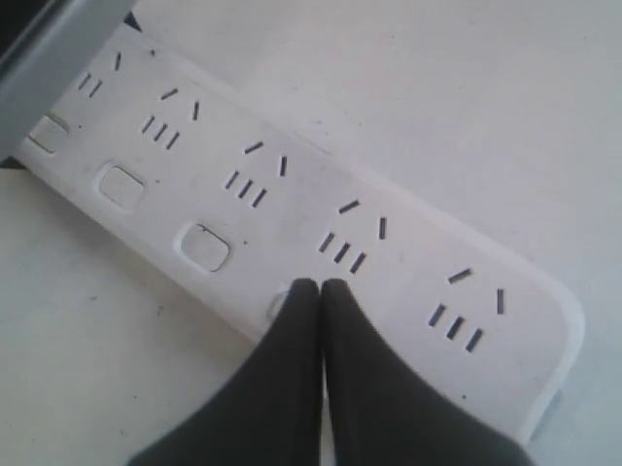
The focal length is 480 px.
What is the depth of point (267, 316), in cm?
15.4
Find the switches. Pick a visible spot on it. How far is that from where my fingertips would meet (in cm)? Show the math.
Where the fingertips would meet: at (308, 338), depth ≈ 12.0 cm
Switches: at (205, 248), depth ≈ 16.5 cm
Ahead = object depth − fingertip depth = 16.5 − 12.0 = 4.5 cm
Right of the fingertips ≈ -3.5 cm
Down from the fingertips ≈ -1.9 cm
Distance = √(ahead² + right² + down²) = √(4.5² + (-3.5)² + (-1.9)²) = 6.0 cm
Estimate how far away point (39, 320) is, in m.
0.198
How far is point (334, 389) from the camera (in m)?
0.083
